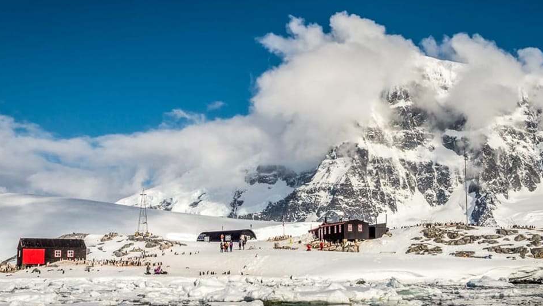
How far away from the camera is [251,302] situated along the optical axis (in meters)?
33.2

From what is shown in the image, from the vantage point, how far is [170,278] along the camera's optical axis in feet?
171

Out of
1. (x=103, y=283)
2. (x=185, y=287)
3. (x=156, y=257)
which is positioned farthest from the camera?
(x=156, y=257)

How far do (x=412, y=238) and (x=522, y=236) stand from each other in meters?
12.8

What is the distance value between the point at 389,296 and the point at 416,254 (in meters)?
31.1

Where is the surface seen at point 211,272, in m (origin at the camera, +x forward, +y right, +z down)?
(61.31, -5.72, 11.44)

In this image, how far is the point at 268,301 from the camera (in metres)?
34.0

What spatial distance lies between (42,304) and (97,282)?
57.2 feet

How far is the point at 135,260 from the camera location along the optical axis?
7466 centimetres

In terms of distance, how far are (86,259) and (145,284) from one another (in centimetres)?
3549

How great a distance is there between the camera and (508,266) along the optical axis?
55647 mm

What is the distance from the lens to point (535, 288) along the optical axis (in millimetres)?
46578

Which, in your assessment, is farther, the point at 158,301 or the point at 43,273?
the point at 43,273

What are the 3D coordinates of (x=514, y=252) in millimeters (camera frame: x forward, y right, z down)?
(68003, 26064, 10658)

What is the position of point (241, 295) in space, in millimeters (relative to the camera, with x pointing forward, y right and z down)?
(35406, -1662, 7915)

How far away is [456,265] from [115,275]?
30.4m

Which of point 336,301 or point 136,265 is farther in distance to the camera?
point 136,265

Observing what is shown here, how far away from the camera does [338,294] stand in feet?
111

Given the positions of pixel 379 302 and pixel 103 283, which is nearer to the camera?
pixel 379 302

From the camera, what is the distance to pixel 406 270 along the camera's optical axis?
5462cm

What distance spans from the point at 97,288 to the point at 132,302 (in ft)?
35.9

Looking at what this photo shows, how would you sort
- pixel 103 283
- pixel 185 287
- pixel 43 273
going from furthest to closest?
pixel 43 273 > pixel 103 283 > pixel 185 287

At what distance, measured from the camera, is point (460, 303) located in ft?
114
